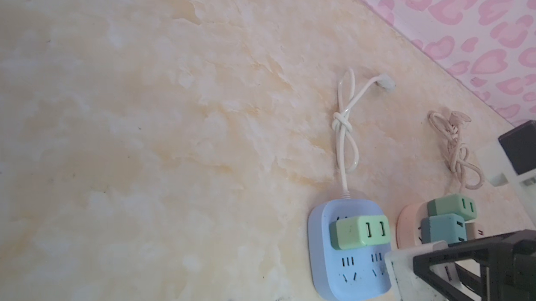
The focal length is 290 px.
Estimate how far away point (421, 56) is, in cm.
58.6
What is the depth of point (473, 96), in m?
0.671
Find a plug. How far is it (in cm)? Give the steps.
Location: (366, 230)
Edge pixels: (330, 236), (389, 227)
Apparent size = sqrt((389 - 330)^2 + (236 - 227)^2) = 60 px
Real size ≈ 5.7 cm
Distance = focal length * real size / apparent size = 290 * 5.7 / 60 = 27.6 cm
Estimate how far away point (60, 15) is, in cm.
24.3
